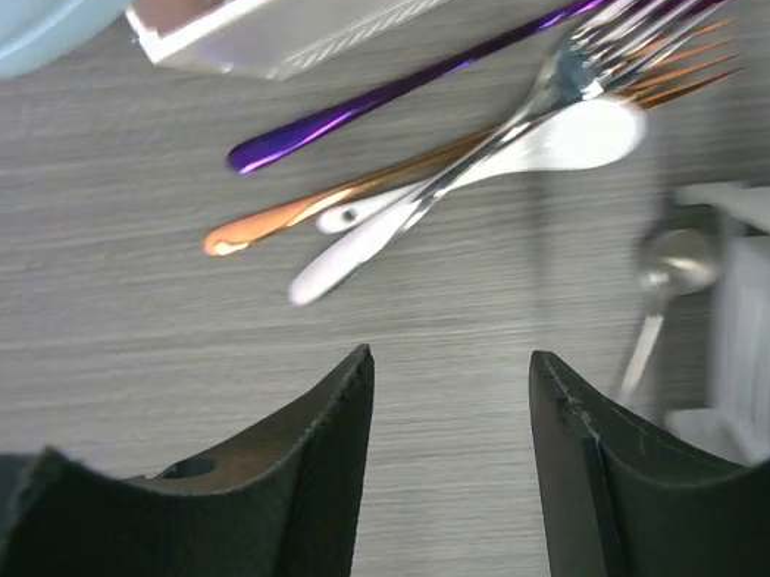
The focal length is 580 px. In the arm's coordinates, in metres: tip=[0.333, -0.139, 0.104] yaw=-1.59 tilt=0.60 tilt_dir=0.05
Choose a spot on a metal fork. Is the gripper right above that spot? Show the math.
Metal fork: at (591, 63)
Spot straight below the gripper: (469, 270)
Error right in the picture ≈ 0.044 m
Error up in the picture ≈ 0.079 m
Picture right, in the arm's axes = (cos(yaw), sin(yaw)) = (cos(-1.59), sin(-1.59)) = (-0.019, -1.000)
Picture up, in the arm's axes = (-sin(yaw), cos(yaw)) = (1.000, -0.019)
Move = error right × picture right + error up × picture up = 0.044 × (-0.019, -1.000) + 0.079 × (1.000, -0.019) = (0.078, -0.046) m
Target = tip + move = (0.333, -0.139) + (0.078, -0.046) = (0.411, -0.185) m
Distance to move = √(0.078² + (-0.046)²) = 0.091 m
Lined up (within 0.02 m)? 0.091 ≥ 0.02, so no
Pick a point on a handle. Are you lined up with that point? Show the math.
Handle: at (260, 151)
Spot straight below the gripper: (469, 270)
Error right in the picture ≈ -0.081 m
Error up in the picture ≈ 0.047 m
Picture right, in the arm's axes = (cos(yaw), sin(yaw)) = (cos(-1.59), sin(-1.59)) = (-0.019, -1.000)
Picture up, in the arm's axes = (-sin(yaw), cos(yaw)) = (1.000, -0.019)
Move = error right × picture right + error up × picture up = -0.081 × (-0.019, -1.000) + 0.047 × (1.000, -0.019) = (0.049, 0.080) m
Target = tip + move = (0.333, -0.139) + (0.049, 0.080) = (0.382, -0.059) m
Distance to move = √(0.049² + 0.080²) = 0.094 m
Lined up (within 0.02 m)? 0.094 ≥ 0.02, so no
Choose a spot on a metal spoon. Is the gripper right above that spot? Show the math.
Metal spoon: at (682, 259)
Spot straight below the gripper: (469, 270)
Error right in the picture ≈ 0.083 m
Error up in the picture ≈ 0.008 m
Picture right, in the arm's axes = (cos(yaw), sin(yaw)) = (cos(-1.59), sin(-1.59)) = (-0.019, -1.000)
Picture up, in the arm's axes = (-sin(yaw), cos(yaw)) = (1.000, -0.019)
Move = error right × picture right + error up × picture up = 0.083 × (-0.019, -1.000) + 0.008 × (1.000, -0.019) = (0.006, -0.083) m
Target = tip + move = (0.333, -0.139) + (0.006, -0.083) = (0.339, -0.222) m
Distance to move = √(0.006² + (-0.083)²) = 0.083 m
Lined up (within 0.02 m)? 0.083 ≥ 0.02, so no
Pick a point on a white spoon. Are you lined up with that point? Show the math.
White spoon: at (591, 134)
Spot straight below the gripper: (469, 270)
Error right in the picture ≈ 0.045 m
Error up in the picture ≈ 0.055 m
Picture right, in the arm's axes = (cos(yaw), sin(yaw)) = (cos(-1.59), sin(-1.59)) = (-0.019, -1.000)
Picture up, in the arm's axes = (-sin(yaw), cos(yaw)) = (1.000, -0.019)
Move = error right × picture right + error up × picture up = 0.045 × (-0.019, -1.000) + 0.055 × (1.000, -0.019) = (0.054, -0.046) m
Target = tip + move = (0.333, -0.139) + (0.054, -0.046) = (0.387, -0.185) m
Distance to move = √(0.054² + (-0.046)²) = 0.071 m
Lined up (within 0.02 m)? 0.071 ≥ 0.02, so no
